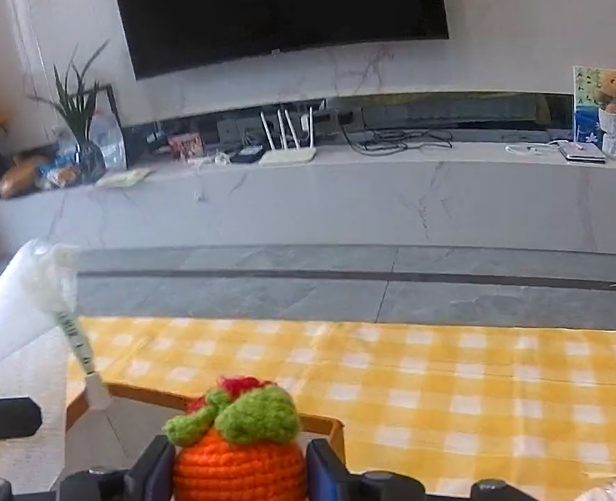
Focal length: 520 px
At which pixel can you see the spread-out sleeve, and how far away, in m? The camera can't see the spread-out sleeve from here.
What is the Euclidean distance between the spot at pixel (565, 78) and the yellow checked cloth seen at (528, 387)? 1.49 meters
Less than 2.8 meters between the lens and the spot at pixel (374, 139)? Yes
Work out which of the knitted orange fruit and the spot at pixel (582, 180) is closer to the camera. The knitted orange fruit
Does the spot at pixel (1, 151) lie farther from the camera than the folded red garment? No folded red garment in view, so I can't say.
